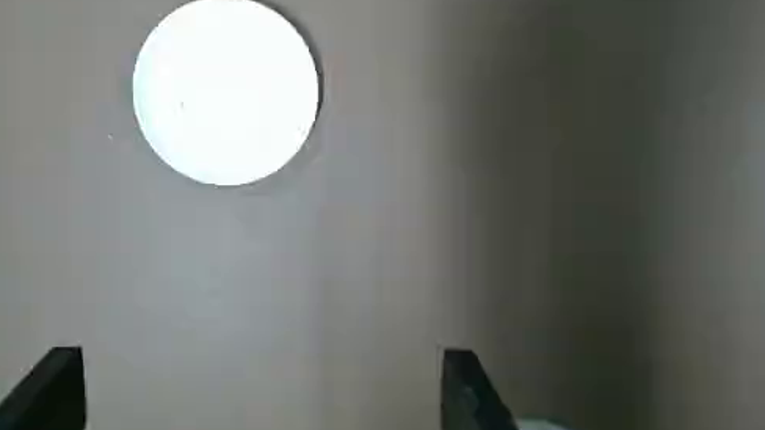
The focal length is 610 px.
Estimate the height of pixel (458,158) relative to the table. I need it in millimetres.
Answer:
0
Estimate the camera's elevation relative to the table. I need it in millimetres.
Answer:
612
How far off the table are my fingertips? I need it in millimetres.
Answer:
464
